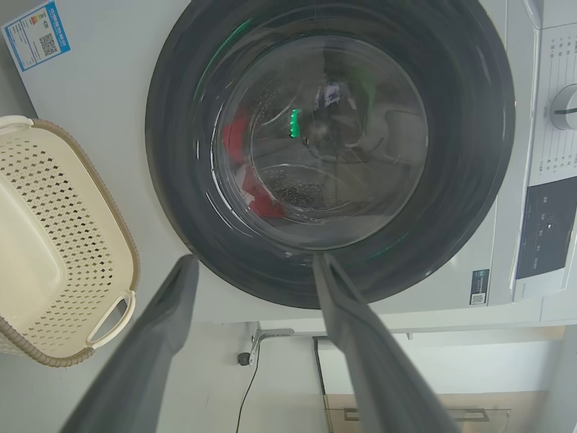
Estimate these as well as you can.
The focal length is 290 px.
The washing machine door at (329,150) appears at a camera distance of 47.2 centimetres.
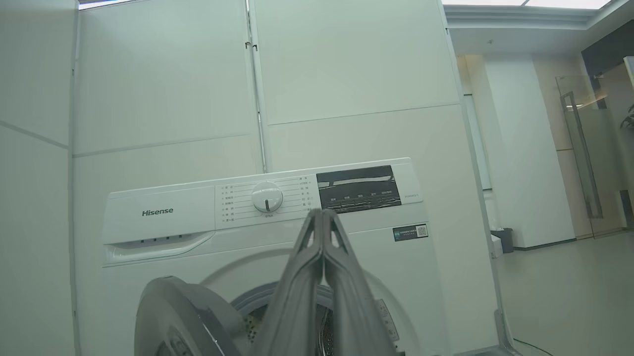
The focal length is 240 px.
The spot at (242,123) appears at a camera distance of 99.9 centimetres.
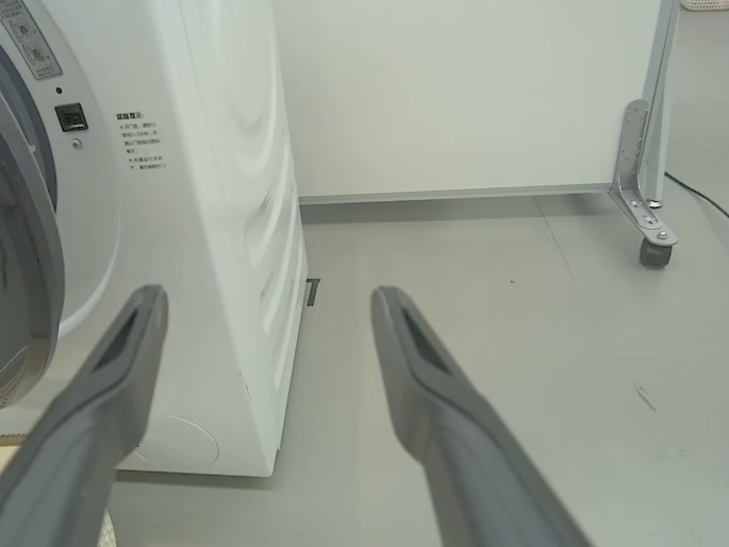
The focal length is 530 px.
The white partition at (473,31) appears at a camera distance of 90.0 centimetres.
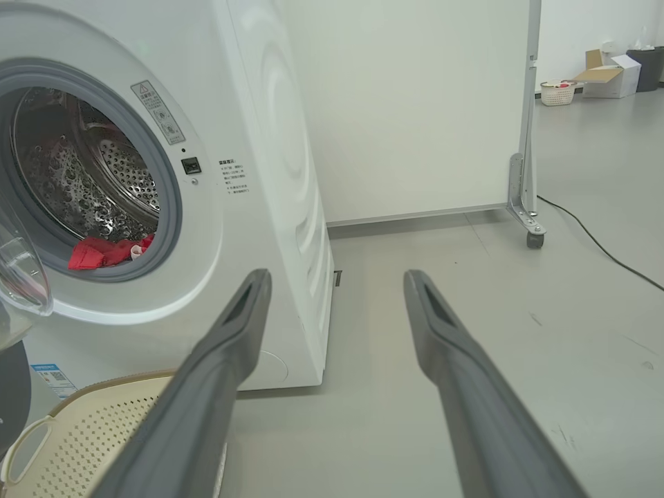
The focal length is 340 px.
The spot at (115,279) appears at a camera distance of 53.5 centimetres.
